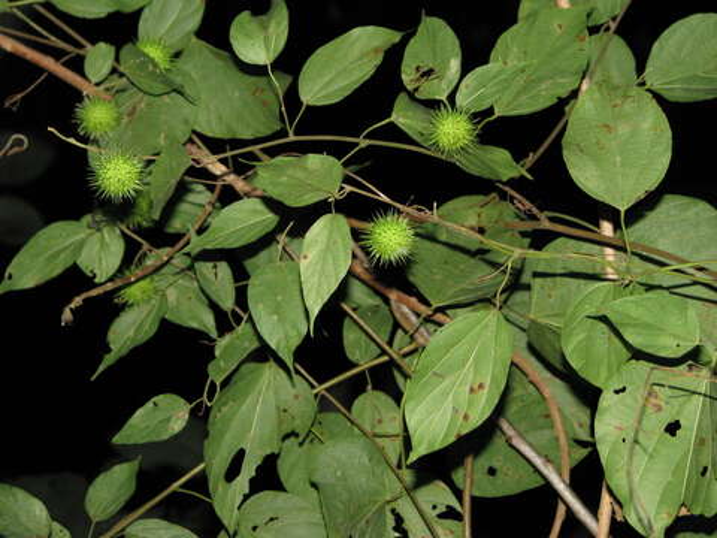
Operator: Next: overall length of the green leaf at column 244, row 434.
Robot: Maybe 3.2 inches.
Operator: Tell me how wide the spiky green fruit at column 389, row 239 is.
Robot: Approximately 0.9 inches.
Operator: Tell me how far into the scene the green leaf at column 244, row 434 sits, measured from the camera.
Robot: 20.4 inches, roughly.
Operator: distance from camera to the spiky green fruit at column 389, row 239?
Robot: It's roughly 18.3 inches from the lens.
